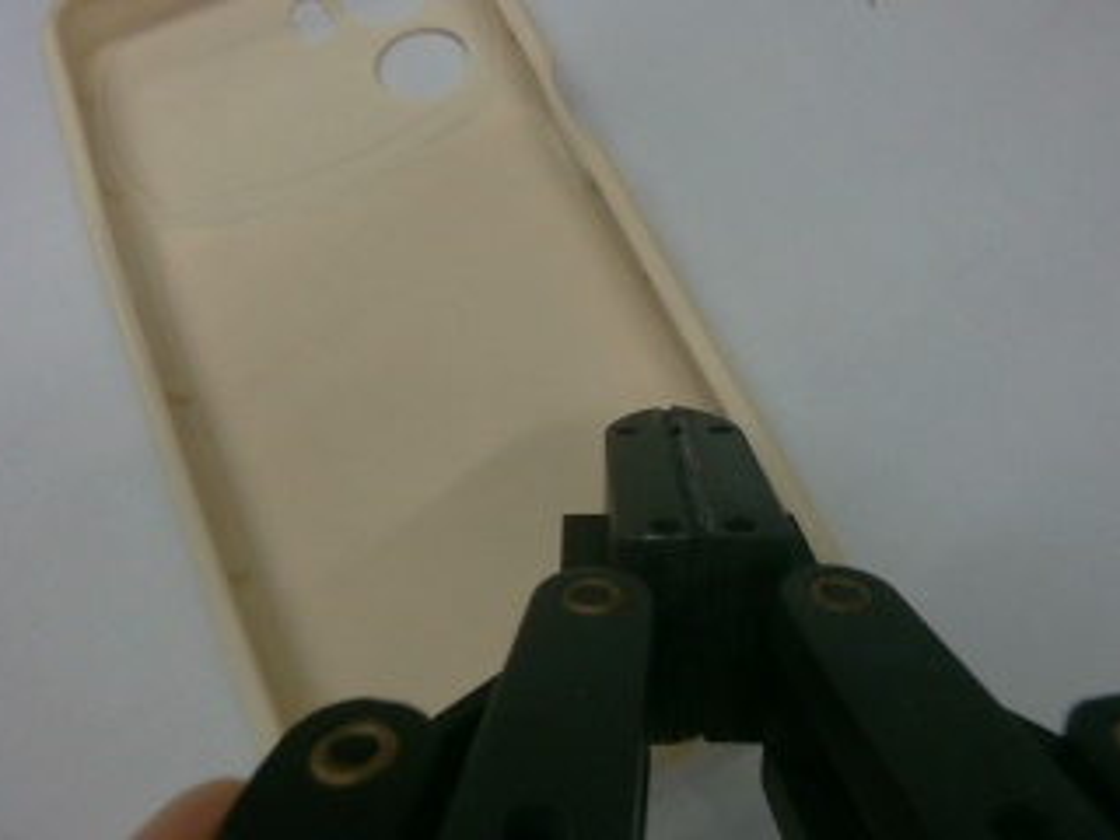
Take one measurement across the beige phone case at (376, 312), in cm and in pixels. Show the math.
Real size: about 8.5 cm
Edge pixels: (149, 391), (638, 221)
Size in pixels = sqrt((638 - 149)^2 + (391 - 221)^2) = 518 px
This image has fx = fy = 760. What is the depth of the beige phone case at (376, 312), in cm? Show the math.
Depth = focal length * real size / size in pixels = 760 * 8.5 / 518 = 12.5 cm
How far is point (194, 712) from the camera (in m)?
0.109
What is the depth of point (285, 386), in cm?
12.5
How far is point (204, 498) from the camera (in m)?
0.117
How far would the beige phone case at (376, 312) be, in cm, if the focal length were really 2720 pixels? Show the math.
Depth = focal length * real size / size in pixels = 2720 * 8.5 / 518 = 44.6 cm
